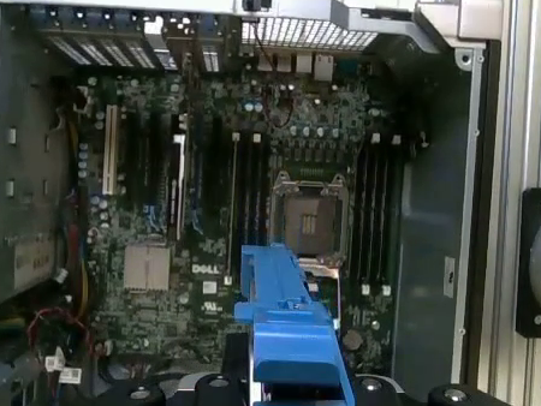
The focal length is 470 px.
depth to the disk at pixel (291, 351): 10.3 cm
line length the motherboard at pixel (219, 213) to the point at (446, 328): 22.7 cm
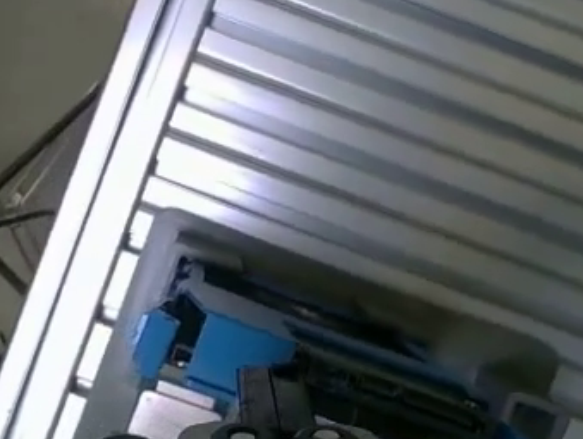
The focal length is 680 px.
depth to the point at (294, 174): 34.4 cm
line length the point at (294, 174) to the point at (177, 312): 16.5 cm
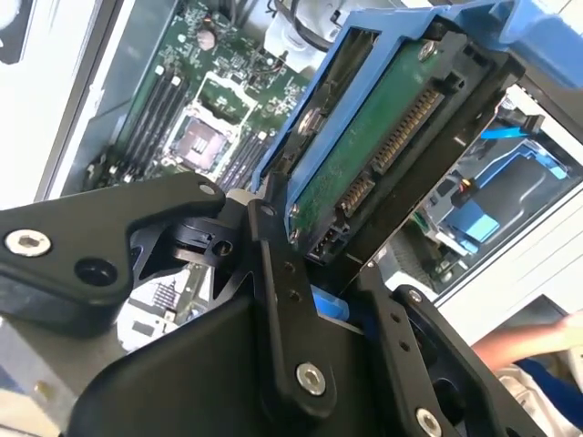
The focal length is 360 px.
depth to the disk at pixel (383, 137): 9.8 cm
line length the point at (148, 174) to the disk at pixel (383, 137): 44.5 cm
